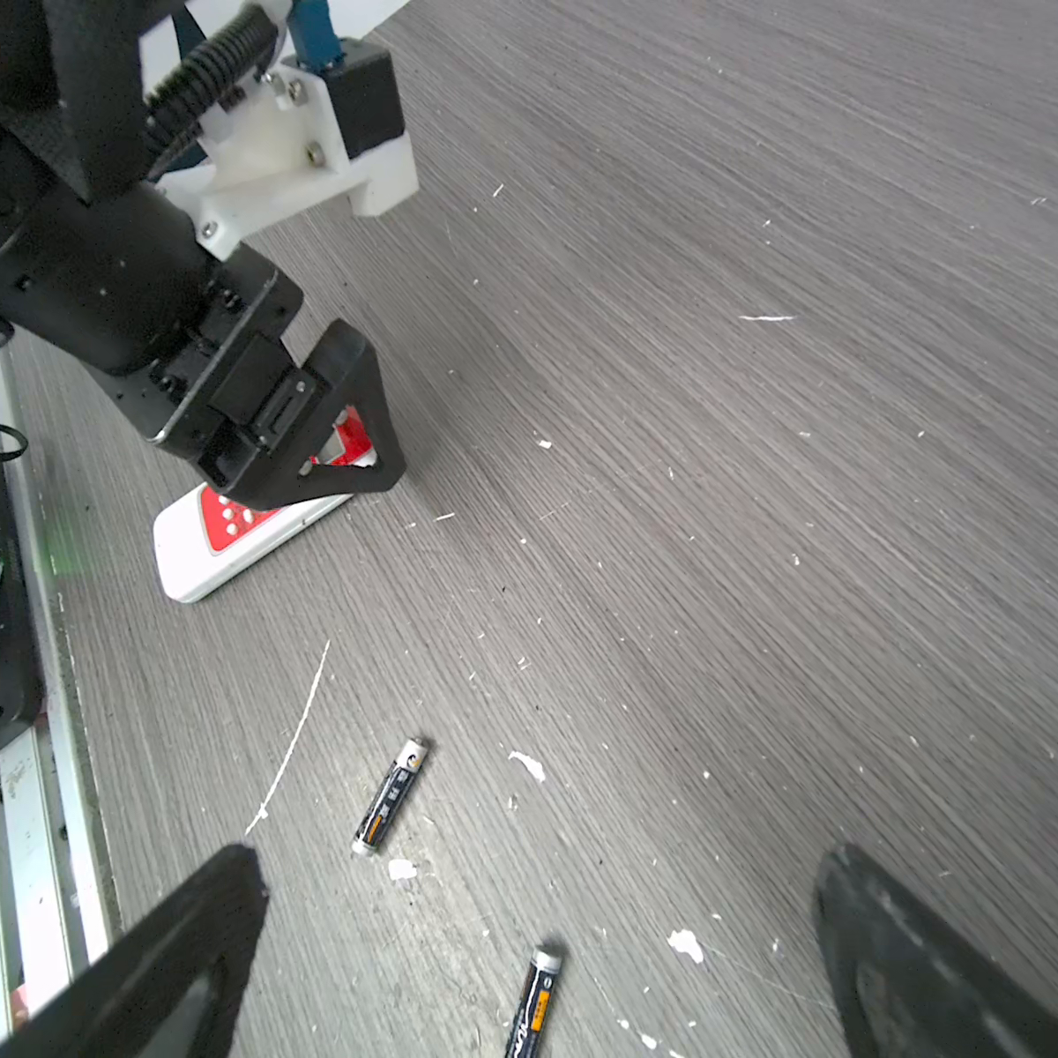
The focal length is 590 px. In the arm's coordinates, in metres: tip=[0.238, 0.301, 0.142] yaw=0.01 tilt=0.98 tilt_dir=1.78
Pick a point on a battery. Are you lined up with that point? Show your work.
Battery: pixel (394, 791)
Spot straight below the gripper: (642, 869)
Error right in the picture ≈ -0.093 m
Error up in the picture ≈ 0.026 m
Picture right, in the arm's axes = (cos(yaw), sin(yaw)) = (cos(0.01), sin(0.01)) = (1.000, 0.010)
Picture up, in the arm's axes = (-sin(yaw), cos(yaw)) = (-0.010, 1.000)
Move = error right × picture right + error up × picture up = -0.093 × (1.000, 0.010) + 0.026 × (-0.010, 1.000) = (-0.093, 0.025) m
Target = tip + move = (0.238, 0.301) + (-0.093, 0.025) = (0.145, 0.326) m
Length of the move = √((-0.093)² + 0.025²) = 0.096 m
Lined up (within 0.02 m)? 0.096 ≥ 0.02, so no
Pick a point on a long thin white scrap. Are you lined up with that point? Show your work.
Long thin white scrap: pixel (258, 817)
Spot straight below the gripper: (642, 869)
Error right in the picture ≈ -0.160 m
Error up in the picture ≈ 0.019 m
Picture right, in the arm's axes = (cos(yaw), sin(yaw)) = (cos(0.01), sin(0.01)) = (1.000, 0.010)
Picture up, in the arm's axes = (-sin(yaw), cos(yaw)) = (-0.010, 1.000)
Move = error right × picture right + error up × picture up = -0.160 × (1.000, 0.010) + 0.019 × (-0.010, 1.000) = (-0.160, 0.017) m
Target = tip + move = (0.238, 0.301) + (-0.160, 0.017) = (0.078, 0.318) m
Length of the move = √((-0.160)² + 0.017²) = 0.161 m
Lined up (within 0.02 m)? 0.161 ≥ 0.02, so no
